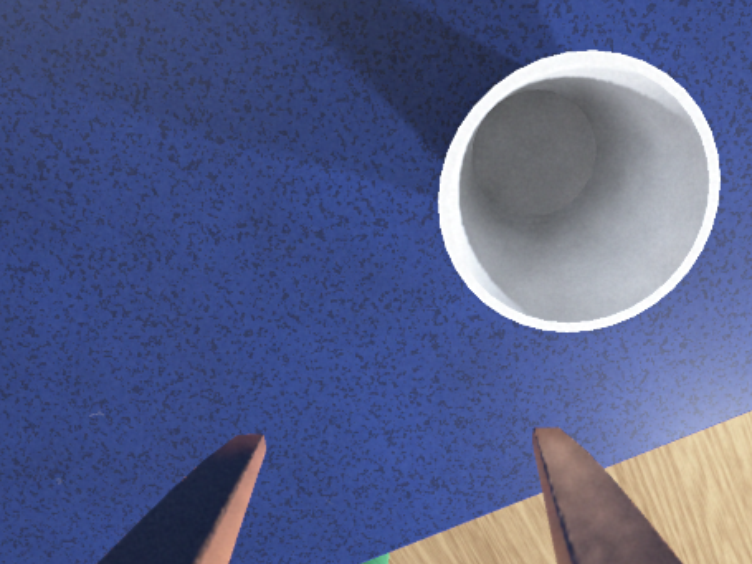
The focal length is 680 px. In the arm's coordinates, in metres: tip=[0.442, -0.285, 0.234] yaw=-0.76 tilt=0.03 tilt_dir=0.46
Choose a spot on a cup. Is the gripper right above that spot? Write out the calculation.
Cup: at (579, 191)
Going straight down, the gripper lands at: (411, 252)
Offset right in the picture ≈ 0.070 m
Offset up in the picture ≈ 0.027 m
Picture right, in the arm's axes = (cos(yaw), sin(yaw)) = (cos(-0.76), sin(-0.76)) = (0.725, -0.689)
Picture up, in the arm's axes = (-sin(yaw), cos(yaw)) = (0.689, 0.725)
Move = offset right × picture right + offset up × picture up = 0.070 × (0.725, -0.689) + 0.027 × (0.689, 0.725) = (0.069, -0.029) m
Target = tip + move = (0.442, -0.285) + (0.069, -0.029) = (0.511, -0.314) m
Distance to move = √(0.069² + (-0.029)²) = 0.075 m
Lined up (within 0.02 m)? 0.075 ≥ 0.02, so no
